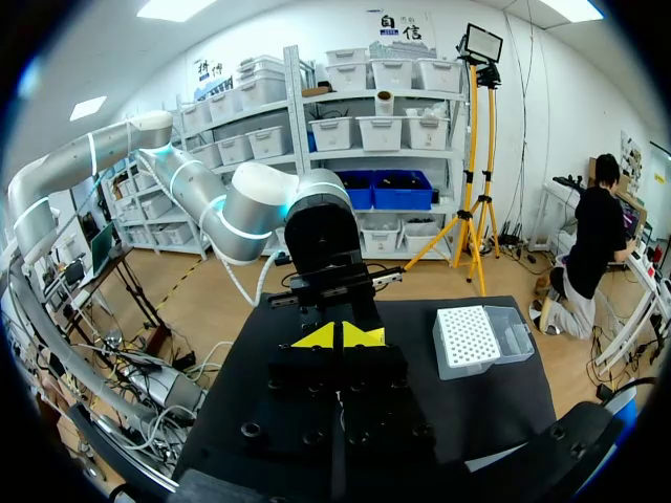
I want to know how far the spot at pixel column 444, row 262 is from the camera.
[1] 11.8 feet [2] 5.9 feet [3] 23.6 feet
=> [2]
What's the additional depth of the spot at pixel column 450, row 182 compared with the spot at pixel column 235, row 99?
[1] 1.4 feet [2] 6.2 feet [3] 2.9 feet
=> [1]
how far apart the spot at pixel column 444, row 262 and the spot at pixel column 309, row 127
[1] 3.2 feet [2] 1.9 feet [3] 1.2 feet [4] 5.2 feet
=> [4]
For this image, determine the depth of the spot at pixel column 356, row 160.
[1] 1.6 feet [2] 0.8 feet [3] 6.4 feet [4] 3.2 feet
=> [3]
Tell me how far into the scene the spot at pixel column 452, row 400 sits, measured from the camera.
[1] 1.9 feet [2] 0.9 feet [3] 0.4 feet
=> [2]
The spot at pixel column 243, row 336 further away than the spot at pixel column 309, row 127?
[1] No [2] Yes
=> [1]
